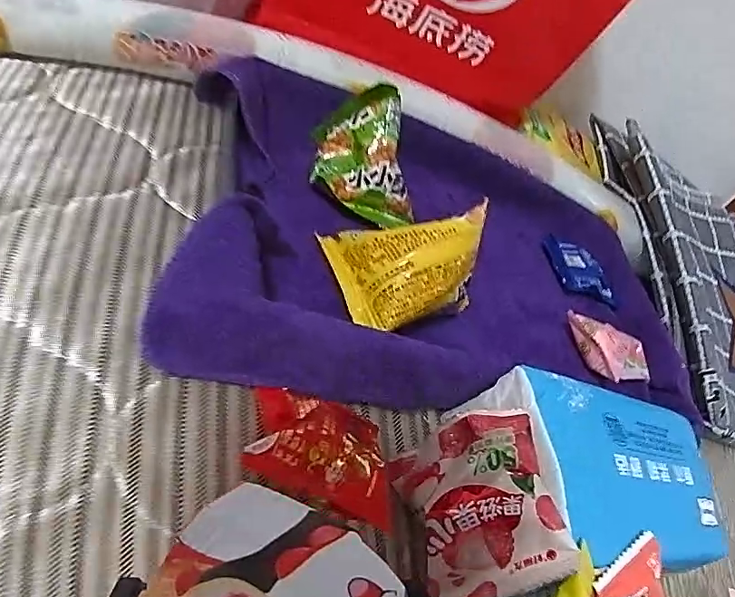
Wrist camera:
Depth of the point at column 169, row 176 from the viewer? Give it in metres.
Estimated at 0.271 m.
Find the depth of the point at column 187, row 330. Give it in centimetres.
18.9 cm from the camera.
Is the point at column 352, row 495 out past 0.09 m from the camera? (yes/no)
yes
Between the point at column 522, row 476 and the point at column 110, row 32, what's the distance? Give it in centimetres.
Estimated: 31.8 cm.
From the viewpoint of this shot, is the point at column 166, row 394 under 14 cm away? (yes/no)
no
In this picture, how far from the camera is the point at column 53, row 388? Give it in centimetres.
Estimated at 17.1 cm.
